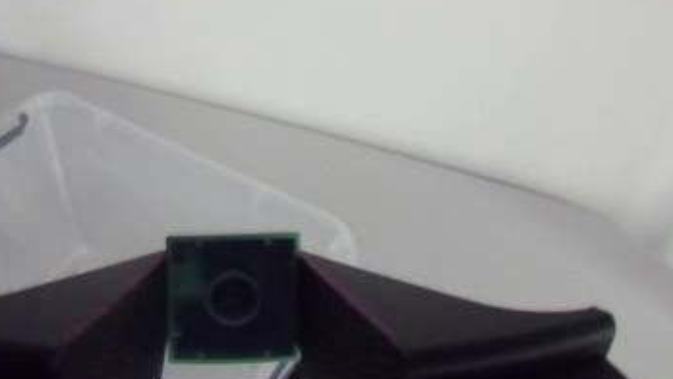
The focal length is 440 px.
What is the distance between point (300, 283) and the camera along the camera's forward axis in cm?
10.2

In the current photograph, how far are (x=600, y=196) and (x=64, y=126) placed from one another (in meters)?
0.683

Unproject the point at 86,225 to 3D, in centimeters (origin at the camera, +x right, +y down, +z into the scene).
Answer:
(-23.6, 3.9, 37.1)

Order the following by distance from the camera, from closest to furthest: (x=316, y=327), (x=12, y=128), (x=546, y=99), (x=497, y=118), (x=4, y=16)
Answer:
(x=316, y=327), (x=12, y=128), (x=546, y=99), (x=497, y=118), (x=4, y=16)

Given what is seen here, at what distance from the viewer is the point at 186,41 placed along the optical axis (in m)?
0.562

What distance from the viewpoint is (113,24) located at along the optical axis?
56.2 cm

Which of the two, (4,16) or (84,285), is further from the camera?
(4,16)

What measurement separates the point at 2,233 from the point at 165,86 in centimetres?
38.3

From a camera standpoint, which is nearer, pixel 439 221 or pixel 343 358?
pixel 343 358

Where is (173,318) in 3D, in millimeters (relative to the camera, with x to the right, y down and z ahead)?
(-38, 32, 97)

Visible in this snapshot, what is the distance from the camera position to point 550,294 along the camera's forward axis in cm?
46.6

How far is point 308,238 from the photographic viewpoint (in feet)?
0.850

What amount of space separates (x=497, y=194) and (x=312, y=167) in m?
0.256

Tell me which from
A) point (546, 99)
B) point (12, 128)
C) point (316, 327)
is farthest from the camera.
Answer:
point (546, 99)

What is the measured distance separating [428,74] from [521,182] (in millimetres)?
216

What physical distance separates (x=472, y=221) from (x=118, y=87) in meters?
0.548

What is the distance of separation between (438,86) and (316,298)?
48.8cm

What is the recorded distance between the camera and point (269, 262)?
103 mm

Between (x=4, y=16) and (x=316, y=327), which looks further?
(x=4, y=16)

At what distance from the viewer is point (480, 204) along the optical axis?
55.7cm

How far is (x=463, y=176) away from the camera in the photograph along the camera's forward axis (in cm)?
58.8

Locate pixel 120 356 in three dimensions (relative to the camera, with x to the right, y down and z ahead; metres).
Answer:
(-0.034, 0.029, 0.062)

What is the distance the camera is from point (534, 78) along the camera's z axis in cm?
49.5
